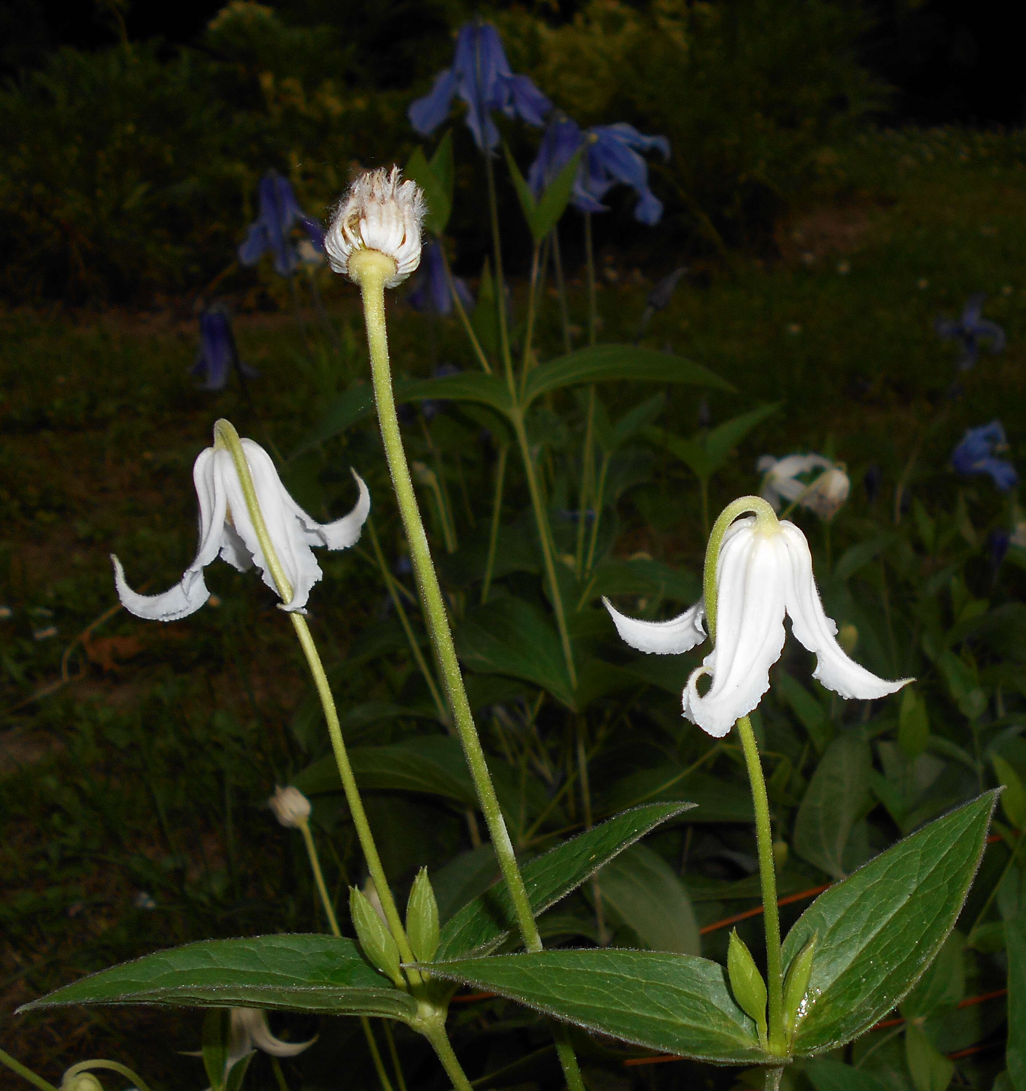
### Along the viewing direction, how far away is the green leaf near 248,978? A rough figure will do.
0.29 metres

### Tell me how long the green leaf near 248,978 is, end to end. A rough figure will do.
0.08 metres

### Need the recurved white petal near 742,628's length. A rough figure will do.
0.04 metres

